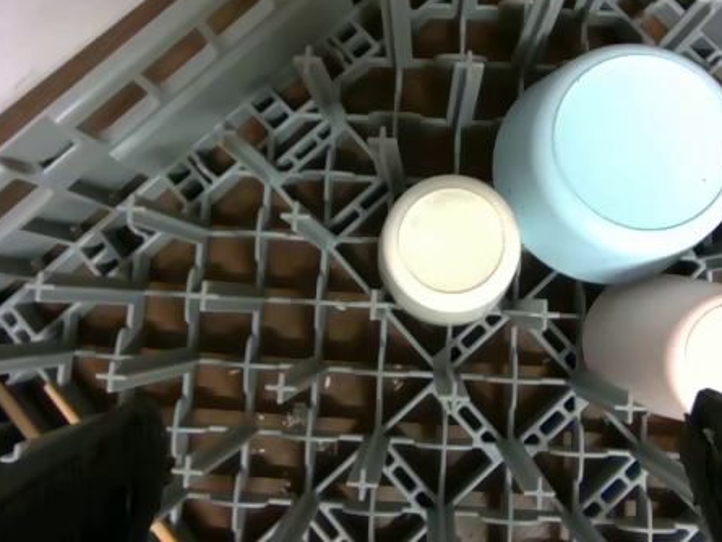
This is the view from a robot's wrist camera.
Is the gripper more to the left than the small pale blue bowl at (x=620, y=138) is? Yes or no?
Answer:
Yes.
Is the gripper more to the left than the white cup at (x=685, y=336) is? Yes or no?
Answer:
Yes.
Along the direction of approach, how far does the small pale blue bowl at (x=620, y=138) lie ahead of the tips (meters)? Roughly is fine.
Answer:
0.16
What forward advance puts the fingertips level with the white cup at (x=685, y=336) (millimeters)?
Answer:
113
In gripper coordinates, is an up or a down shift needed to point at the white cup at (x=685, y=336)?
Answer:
down
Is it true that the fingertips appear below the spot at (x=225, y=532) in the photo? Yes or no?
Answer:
No.
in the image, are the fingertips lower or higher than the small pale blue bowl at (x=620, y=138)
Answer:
Lower.
